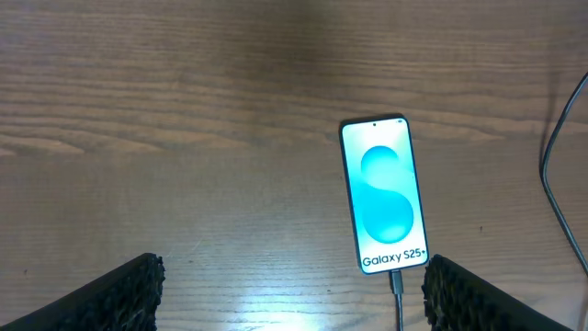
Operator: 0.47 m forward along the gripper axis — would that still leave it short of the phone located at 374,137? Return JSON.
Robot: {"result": false}
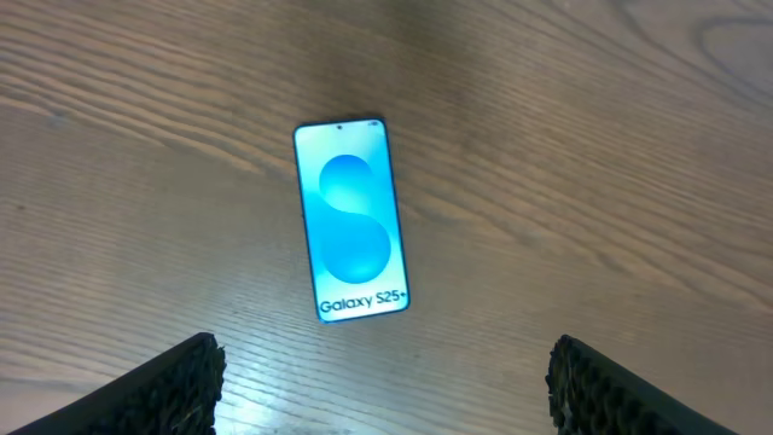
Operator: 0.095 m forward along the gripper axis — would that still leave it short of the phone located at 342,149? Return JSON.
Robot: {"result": true}
